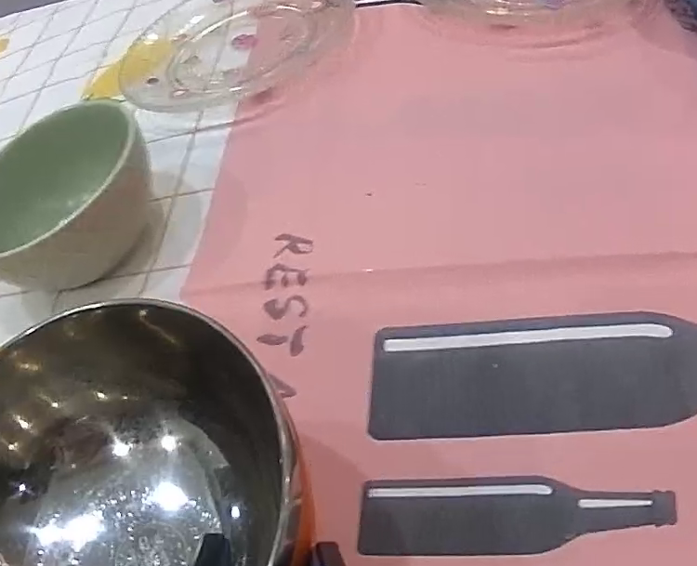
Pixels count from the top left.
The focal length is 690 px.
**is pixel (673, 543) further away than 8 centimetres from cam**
Yes.

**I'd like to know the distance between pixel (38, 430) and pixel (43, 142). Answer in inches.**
About 7.3 inches.

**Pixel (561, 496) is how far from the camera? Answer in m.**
About 0.202 metres.

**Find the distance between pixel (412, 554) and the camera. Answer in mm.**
About 202 millimetres.

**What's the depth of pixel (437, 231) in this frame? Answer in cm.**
About 27.9 centimetres.

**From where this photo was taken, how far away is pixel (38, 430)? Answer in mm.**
About 191 millimetres.

